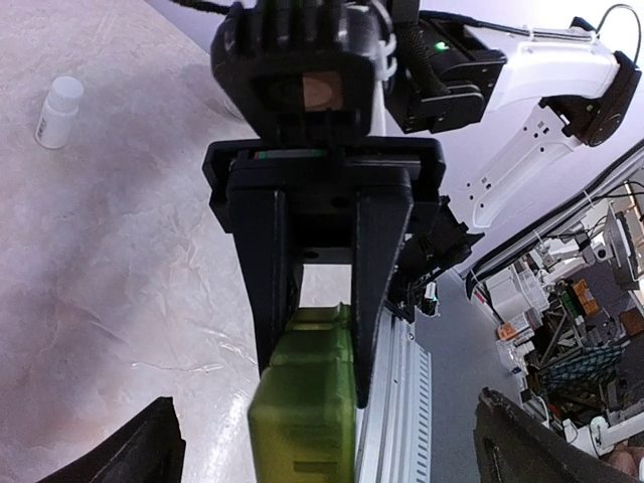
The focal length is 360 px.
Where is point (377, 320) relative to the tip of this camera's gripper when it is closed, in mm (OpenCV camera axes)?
(17, -25, 21)

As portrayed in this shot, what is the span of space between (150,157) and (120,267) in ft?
0.448

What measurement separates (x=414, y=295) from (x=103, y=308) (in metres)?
0.435

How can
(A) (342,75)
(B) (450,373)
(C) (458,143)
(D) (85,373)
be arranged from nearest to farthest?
(A) (342,75) < (D) (85,373) < (B) (450,373) < (C) (458,143)

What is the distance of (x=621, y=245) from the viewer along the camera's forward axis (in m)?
0.574

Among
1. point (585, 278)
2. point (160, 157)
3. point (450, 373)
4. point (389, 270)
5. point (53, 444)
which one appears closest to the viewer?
point (389, 270)

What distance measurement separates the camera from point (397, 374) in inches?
16.03

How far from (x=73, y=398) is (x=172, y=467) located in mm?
134

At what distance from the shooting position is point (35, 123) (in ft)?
0.774

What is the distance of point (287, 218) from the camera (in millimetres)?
131

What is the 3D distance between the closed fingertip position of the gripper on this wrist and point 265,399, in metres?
0.031

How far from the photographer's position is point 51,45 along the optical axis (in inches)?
11.38

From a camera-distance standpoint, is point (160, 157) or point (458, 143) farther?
point (458, 143)

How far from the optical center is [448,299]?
658mm

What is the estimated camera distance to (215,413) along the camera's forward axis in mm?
230

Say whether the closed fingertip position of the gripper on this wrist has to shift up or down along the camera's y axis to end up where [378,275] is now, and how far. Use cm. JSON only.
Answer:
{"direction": "up", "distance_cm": 4.0}

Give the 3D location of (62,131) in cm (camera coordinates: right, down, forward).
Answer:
(-21.8, -9.3, 23.2)

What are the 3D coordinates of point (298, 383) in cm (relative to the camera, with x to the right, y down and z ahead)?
(-0.6, 3.3, 7.9)

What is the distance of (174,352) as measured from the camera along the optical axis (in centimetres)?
23.6

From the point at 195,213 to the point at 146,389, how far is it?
179 millimetres

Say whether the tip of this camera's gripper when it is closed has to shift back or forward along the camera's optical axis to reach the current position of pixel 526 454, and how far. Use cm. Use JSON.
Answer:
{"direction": "back", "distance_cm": 3.0}

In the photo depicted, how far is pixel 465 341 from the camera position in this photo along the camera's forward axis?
2.001 ft

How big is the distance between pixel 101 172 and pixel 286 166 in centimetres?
23.4

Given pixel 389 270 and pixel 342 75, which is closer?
pixel 342 75

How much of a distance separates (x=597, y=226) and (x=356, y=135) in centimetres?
84.7

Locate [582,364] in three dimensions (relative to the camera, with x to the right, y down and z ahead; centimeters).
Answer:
(222.9, 105.3, 236.9)

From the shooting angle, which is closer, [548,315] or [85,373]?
[85,373]
